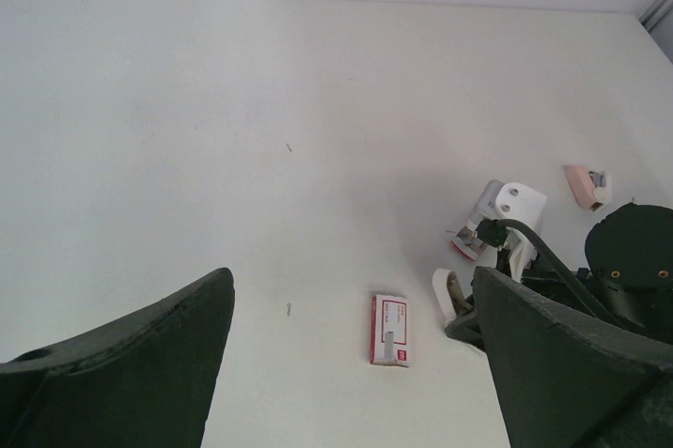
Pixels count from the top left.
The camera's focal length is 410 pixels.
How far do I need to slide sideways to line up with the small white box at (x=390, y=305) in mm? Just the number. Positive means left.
-34
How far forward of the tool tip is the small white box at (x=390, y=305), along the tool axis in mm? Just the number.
118
